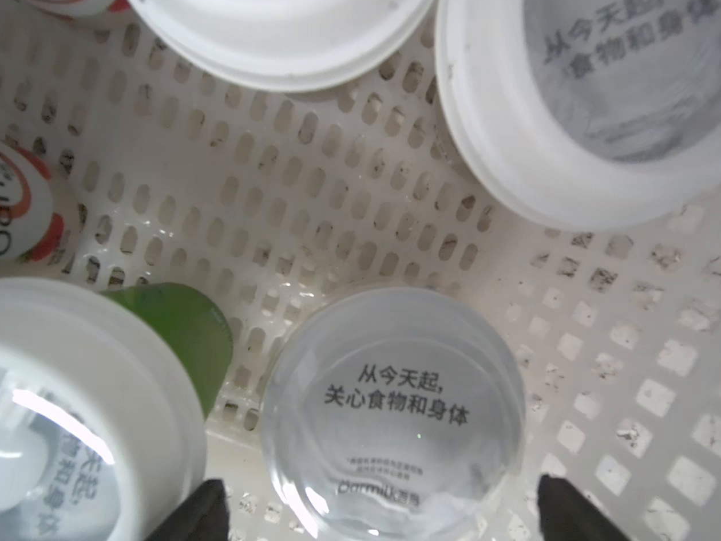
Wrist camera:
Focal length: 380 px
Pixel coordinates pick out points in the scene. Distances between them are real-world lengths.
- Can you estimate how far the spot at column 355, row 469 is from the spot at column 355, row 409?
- 1.6 centimetres
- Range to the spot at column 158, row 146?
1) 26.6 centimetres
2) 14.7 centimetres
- 2
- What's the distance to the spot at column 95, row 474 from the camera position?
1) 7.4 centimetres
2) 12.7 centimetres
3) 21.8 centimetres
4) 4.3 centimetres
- 1
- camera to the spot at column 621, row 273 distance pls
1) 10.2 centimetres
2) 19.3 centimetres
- 1
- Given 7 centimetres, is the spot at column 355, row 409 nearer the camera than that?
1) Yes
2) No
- 2
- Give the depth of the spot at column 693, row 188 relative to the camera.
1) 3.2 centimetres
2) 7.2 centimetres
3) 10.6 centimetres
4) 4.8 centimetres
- 2
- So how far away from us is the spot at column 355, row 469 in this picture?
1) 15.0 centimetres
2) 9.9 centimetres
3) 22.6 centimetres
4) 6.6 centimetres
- 2
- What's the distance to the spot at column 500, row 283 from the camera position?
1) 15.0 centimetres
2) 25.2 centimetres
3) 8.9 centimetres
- 1
